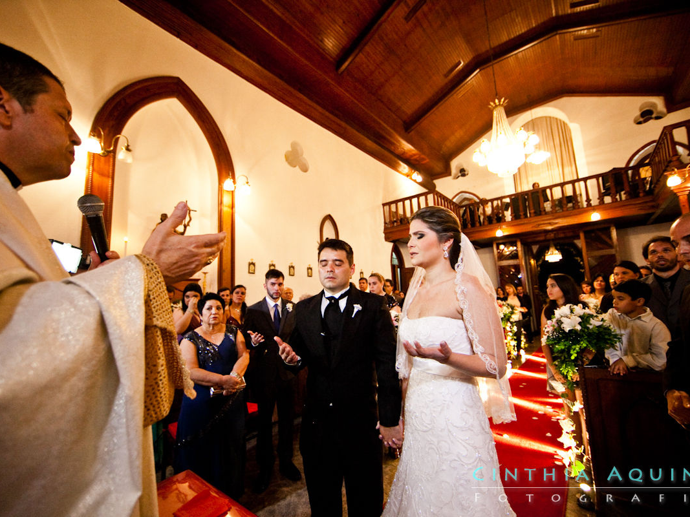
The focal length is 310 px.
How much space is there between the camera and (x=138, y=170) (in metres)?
5.68

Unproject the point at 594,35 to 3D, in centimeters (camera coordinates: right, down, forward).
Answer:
(739, -663, 924)

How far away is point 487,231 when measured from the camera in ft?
36.4

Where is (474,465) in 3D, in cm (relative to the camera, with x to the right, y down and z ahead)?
(66, 106, 159)

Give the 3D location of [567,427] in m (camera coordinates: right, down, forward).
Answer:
(2.02, 1.54, 2.83)

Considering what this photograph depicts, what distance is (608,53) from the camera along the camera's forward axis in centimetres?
980

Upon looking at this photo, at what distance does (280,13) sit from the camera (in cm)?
629

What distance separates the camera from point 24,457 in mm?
545

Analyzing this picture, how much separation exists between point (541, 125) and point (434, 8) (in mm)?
7583

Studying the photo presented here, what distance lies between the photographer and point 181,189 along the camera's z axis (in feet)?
20.6

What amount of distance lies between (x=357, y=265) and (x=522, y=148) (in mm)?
5210

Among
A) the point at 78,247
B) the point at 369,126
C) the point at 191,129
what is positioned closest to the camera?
the point at 78,247

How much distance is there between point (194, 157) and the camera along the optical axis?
6362 mm

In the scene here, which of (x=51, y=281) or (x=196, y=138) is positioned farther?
(x=196, y=138)

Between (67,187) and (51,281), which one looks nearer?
(51,281)

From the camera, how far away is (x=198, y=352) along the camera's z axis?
8.69 ft

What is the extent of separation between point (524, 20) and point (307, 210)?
8.59 metres

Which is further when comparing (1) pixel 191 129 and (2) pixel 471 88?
(2) pixel 471 88

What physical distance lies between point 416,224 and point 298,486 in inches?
105

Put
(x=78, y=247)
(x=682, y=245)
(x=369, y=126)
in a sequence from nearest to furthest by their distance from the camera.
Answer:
(x=682, y=245) → (x=78, y=247) → (x=369, y=126)

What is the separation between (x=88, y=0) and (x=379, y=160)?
323 inches

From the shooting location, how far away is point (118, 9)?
4.67 metres

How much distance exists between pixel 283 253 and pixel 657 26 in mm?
11626
